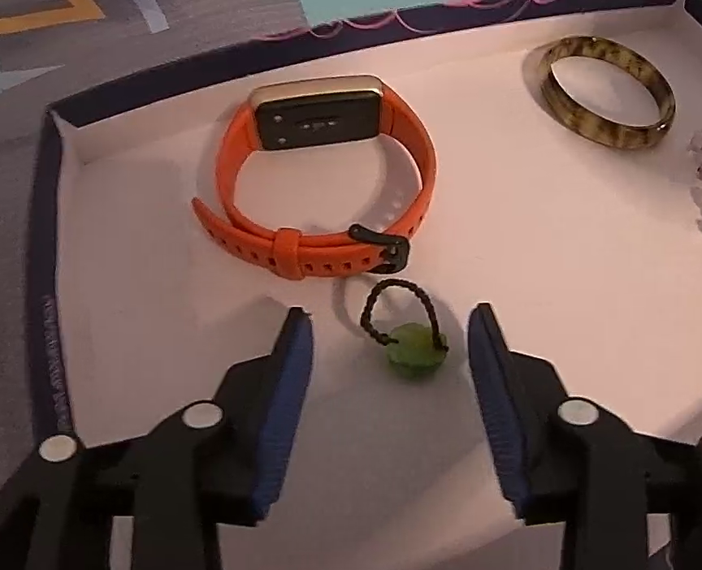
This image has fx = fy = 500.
nearest to cam (point x=223, y=422|point x=405, y=223) = point x=223, y=422
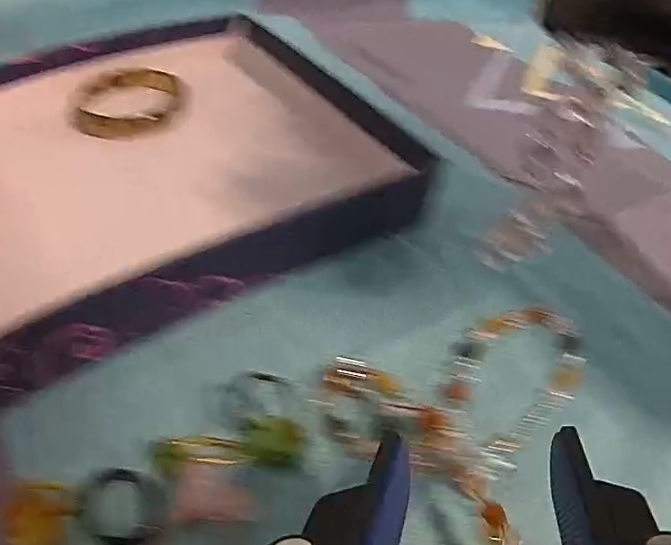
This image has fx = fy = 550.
nearest to cam (point x=232, y=183|point x=96, y=93) = point x=232, y=183
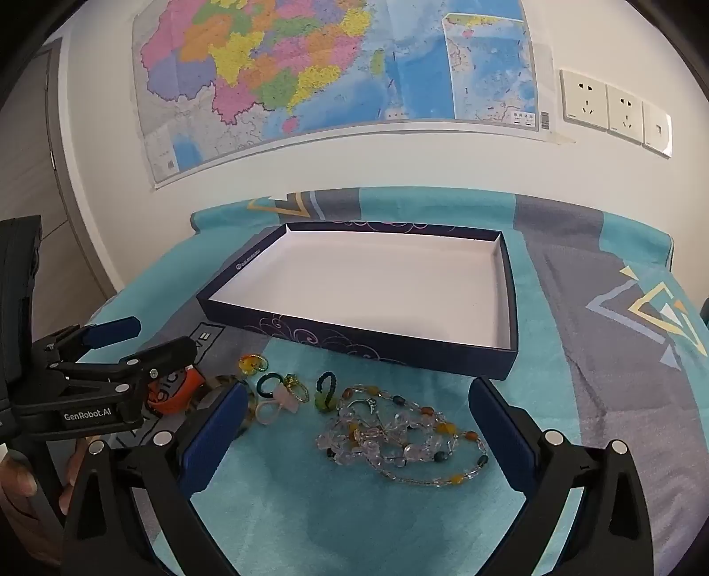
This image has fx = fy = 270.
nearest to cam (point x=518, y=301|point x=544, y=187) = point x=518, y=301
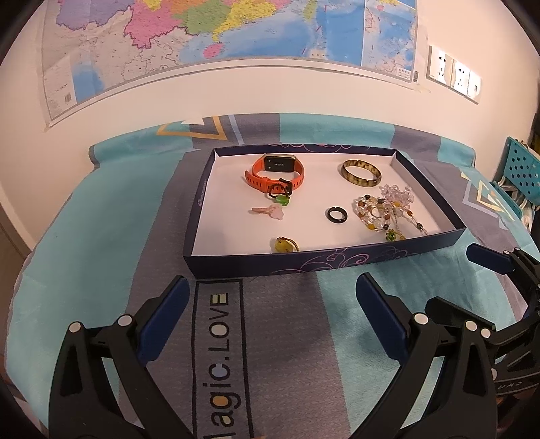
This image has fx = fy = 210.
nearest to cam (point x=386, y=375|point x=295, y=101) = point x=386, y=375
